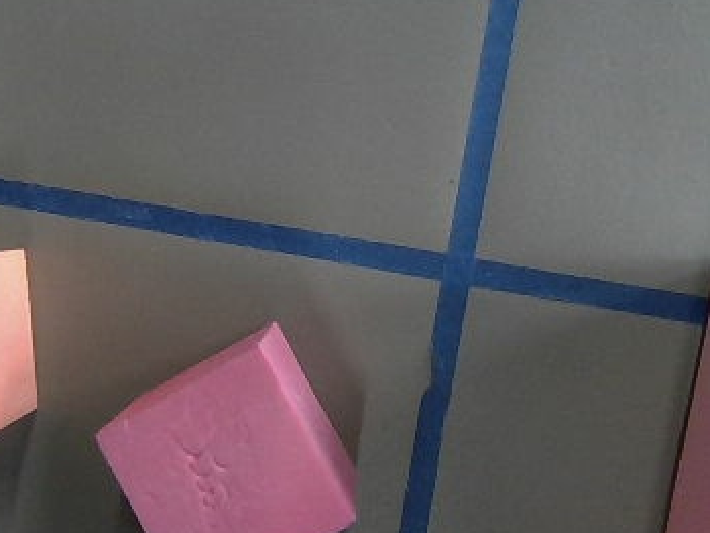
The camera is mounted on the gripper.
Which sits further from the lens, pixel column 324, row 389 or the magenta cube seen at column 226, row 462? Pixel column 324, row 389
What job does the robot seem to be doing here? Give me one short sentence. It may be picking up or arranging blocks on a taped surface, though no action is clearly under way.
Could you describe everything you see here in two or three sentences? A plain gray surface is divided by two strips of blue tape that cross each other. A pink block with marks pressed into its top sits near the bottom, partly cut off by the frame. Parts of other pinkish objects show at the left and right edges.
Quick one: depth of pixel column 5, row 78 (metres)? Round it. ~0.34 m
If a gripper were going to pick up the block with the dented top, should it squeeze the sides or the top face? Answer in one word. Sides
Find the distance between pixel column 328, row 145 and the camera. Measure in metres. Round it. ~0.34 m
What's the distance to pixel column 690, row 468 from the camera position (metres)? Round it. ~0.34 m
